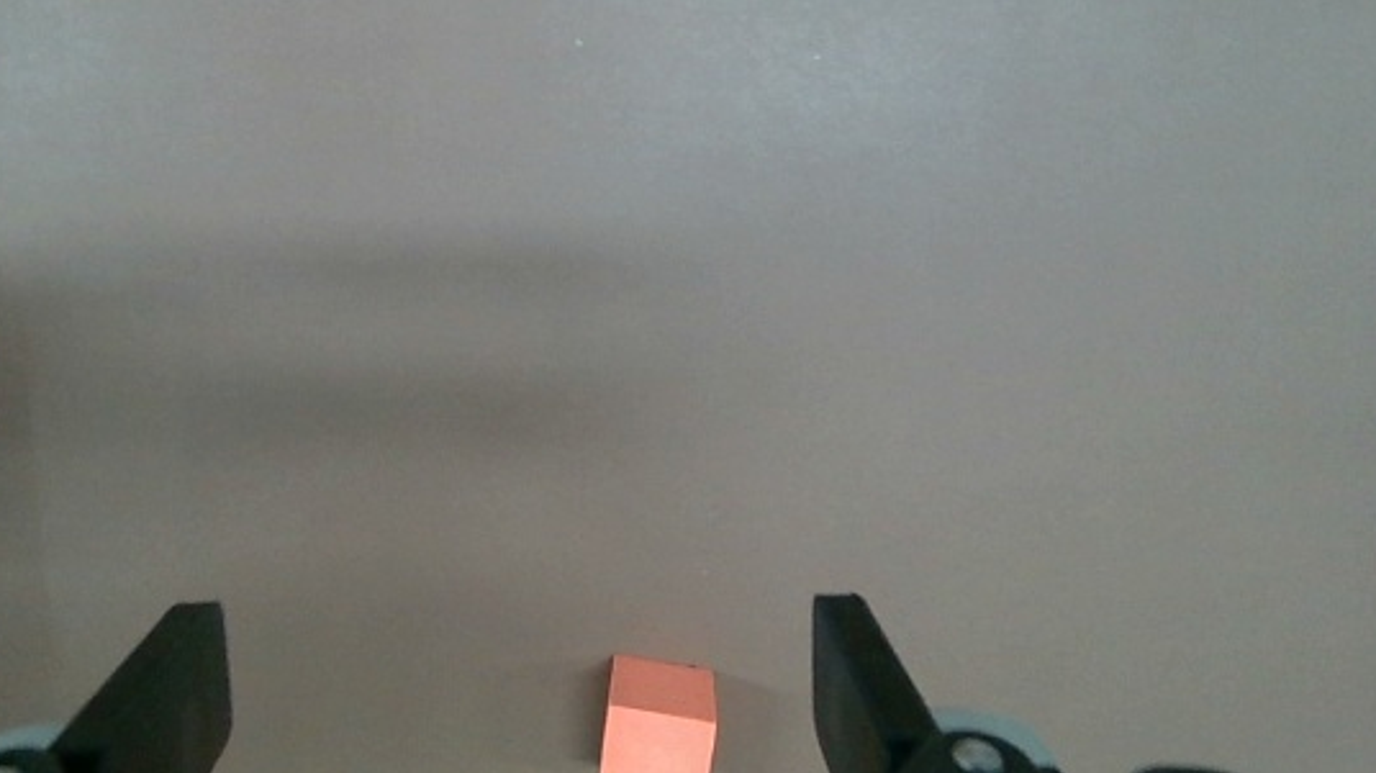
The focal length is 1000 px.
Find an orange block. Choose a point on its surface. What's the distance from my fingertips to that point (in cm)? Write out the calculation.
Where the fingertips would meet: at (523, 610), depth ≈ 16.4 cm
Orange block: at (661, 717), depth ≈ 55.9 cm
Ahead = object depth - fingertip depth = 55.9 - 16.4 = 39.5 cm
Right of the fingertips ≈ 5.2 cm
Down from the fingertips ≈ 20.6 cm
Straight-line distance = sqrt(ahead^2 + right^2 + down^2) = sqrt(39.5^2 + 5.2^2 + 20.6^2) = 44.9 cm
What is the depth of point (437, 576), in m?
0.62
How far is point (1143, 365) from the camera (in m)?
0.57
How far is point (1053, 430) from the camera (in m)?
0.58
